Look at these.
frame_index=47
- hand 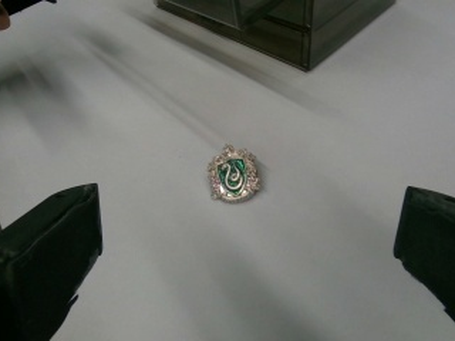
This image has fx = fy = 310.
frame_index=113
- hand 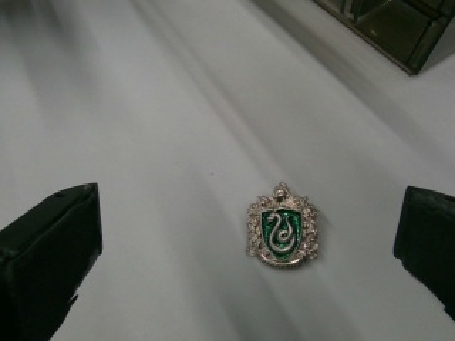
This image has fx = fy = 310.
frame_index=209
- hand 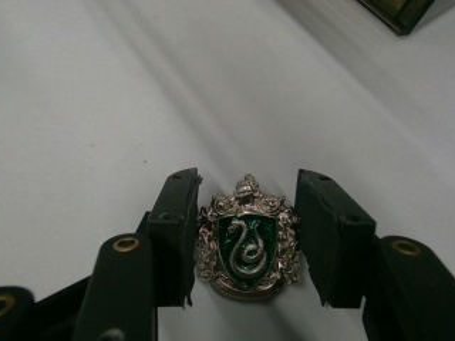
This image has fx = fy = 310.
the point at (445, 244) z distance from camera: 10.9 centimeters
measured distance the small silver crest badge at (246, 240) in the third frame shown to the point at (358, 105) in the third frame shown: 8.0 centimeters
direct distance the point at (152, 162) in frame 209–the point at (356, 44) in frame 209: 10.5 centimeters
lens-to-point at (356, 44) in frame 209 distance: 14.1 centimeters
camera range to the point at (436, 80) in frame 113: 17.7 centimeters
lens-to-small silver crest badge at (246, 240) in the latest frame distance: 8.5 centimeters
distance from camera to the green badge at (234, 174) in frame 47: 20.1 centimeters
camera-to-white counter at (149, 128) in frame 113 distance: 18.9 centimeters
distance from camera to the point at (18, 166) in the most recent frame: 11.5 centimeters
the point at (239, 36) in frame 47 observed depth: 29.9 centimeters
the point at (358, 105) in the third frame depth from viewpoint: 12.9 centimeters
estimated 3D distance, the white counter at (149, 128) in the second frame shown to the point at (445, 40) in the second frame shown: 16.7 centimeters
